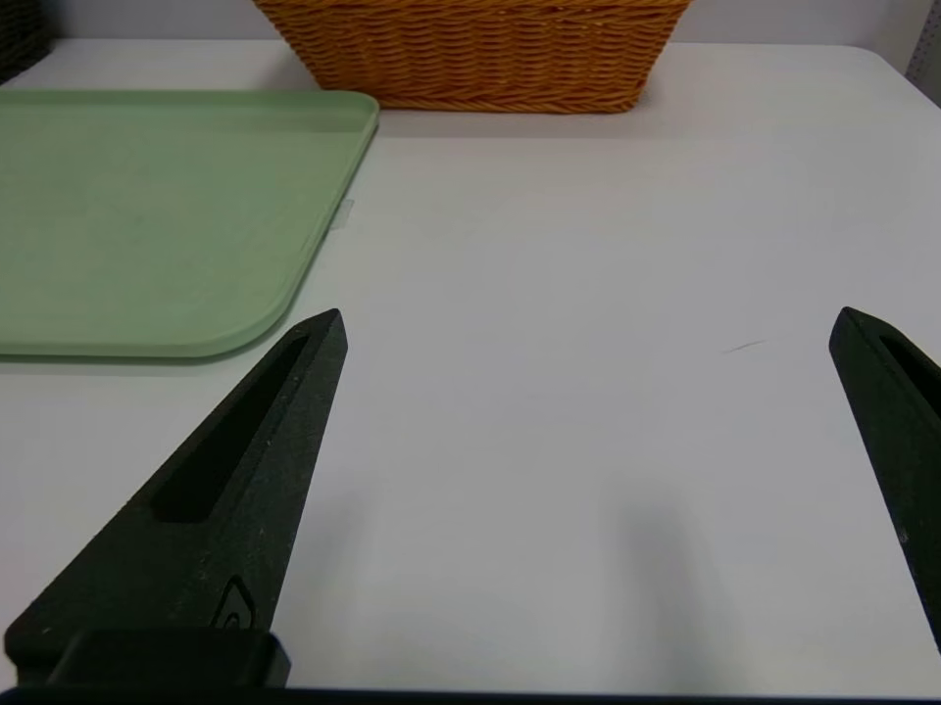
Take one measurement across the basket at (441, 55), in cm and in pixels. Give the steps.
True size ~ 23.8 cm
Edge pixels: (299, 56), (656, 56)
Size in pixels = 656 - 299 = 357 px
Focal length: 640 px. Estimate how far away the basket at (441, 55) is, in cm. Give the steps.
Depth = focal length * true size / size in pixels = 640 * 23.8 / 357 = 42.7 cm
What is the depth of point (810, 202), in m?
0.361
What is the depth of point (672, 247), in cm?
32.7
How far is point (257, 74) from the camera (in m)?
0.512
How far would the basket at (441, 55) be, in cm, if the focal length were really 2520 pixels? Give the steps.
Depth = focal length * true size / size in pixels = 2520 * 23.8 / 357 = 168.0 cm
